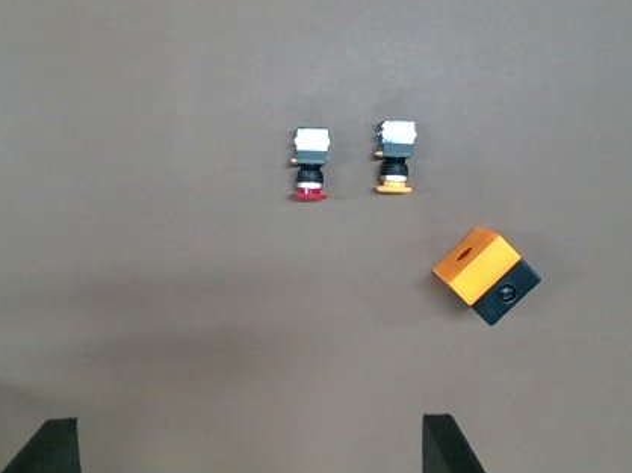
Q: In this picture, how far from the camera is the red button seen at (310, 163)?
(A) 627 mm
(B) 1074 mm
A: A
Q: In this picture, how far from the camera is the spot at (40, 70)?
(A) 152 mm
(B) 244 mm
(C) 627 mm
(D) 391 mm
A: C
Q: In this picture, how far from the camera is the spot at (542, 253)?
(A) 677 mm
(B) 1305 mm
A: A
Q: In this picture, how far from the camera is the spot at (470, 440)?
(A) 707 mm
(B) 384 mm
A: A
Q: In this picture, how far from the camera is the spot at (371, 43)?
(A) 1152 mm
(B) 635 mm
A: B
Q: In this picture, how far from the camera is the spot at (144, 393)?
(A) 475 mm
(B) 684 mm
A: B
